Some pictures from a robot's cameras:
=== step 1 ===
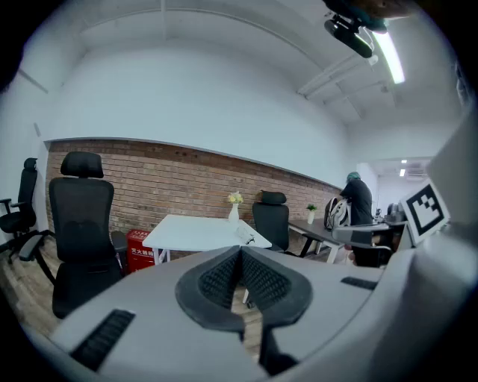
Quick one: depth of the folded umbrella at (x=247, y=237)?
It's about 27.5 inches away.
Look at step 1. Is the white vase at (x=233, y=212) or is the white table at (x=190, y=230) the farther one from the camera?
That's the white vase.
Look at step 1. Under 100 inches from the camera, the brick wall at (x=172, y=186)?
Yes
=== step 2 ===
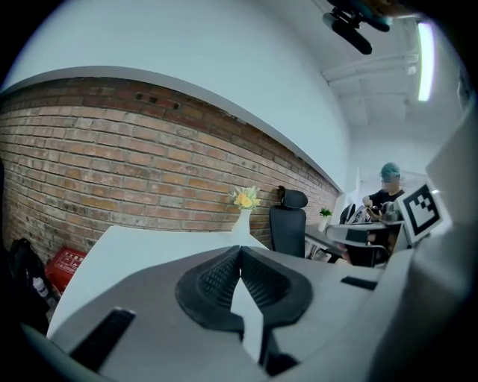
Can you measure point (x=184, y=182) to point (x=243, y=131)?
Somewhere around 17.9 inches.
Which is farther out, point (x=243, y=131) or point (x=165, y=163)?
Point (x=243, y=131).
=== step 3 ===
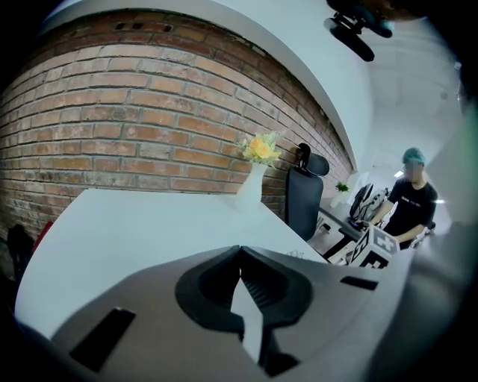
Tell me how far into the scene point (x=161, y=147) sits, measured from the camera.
Its depth is about 13.3 inches.
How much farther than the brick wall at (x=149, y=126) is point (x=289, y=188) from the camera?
9.6 inches.
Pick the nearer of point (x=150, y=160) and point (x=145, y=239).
That's point (x=145, y=239).
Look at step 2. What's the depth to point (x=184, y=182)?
20.8 inches, roughly.
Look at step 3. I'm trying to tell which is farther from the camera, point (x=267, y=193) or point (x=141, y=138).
The more distant is point (x=267, y=193).
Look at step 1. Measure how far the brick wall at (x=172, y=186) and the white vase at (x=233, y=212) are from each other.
Estimated: 25.9 inches.
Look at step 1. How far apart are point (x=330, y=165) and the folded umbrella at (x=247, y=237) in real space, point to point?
roughly 81.4 inches
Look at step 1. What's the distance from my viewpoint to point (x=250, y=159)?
Somewhere near 45.7 inches.
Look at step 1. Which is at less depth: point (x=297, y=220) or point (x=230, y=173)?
Looks like point (x=230, y=173).
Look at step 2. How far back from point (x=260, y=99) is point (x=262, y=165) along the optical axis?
That's about 10.2 inches.
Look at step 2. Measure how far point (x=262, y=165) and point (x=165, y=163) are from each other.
It's about 23.3 inches.
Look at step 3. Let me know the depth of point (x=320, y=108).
That's 23.2 inches.
